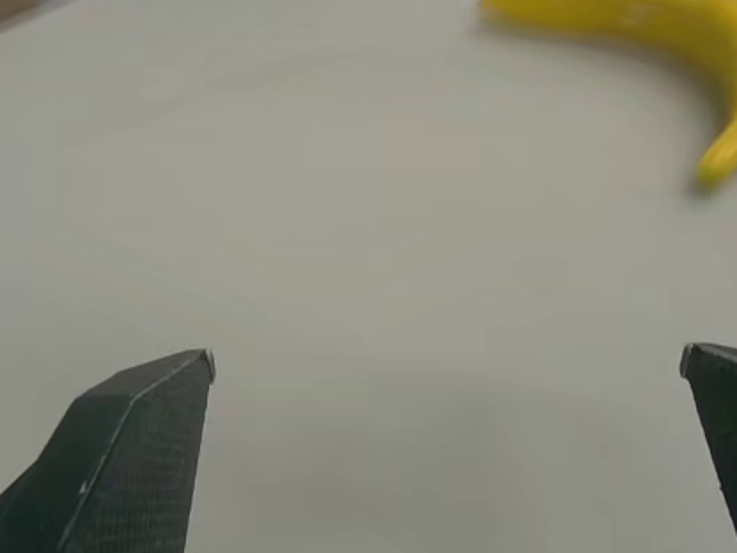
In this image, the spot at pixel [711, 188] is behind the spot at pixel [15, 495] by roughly 16 centimeters.
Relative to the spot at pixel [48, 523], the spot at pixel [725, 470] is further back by 3 centimeters.
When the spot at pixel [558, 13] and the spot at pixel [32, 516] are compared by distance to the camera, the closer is the spot at pixel [32, 516].
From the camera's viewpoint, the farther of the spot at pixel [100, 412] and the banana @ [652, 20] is the banana @ [652, 20].
